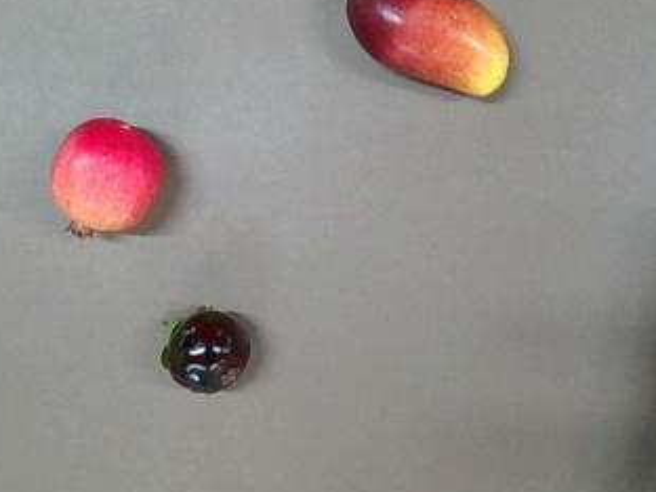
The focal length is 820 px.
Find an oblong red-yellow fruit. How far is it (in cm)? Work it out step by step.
Location: (417, 26)
Opposite edges: (348, 4), (509, 58)
Apparent size = sqrt((509 - 348)^2 + (58 - 4)^2) = 170 px
True size: about 11.7 cm
Depth = focal length * true size / apparent size = 820 * 11.7 / 170 = 56.4 cm
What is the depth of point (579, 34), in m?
0.595
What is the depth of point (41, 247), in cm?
62.4
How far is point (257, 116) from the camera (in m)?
0.607
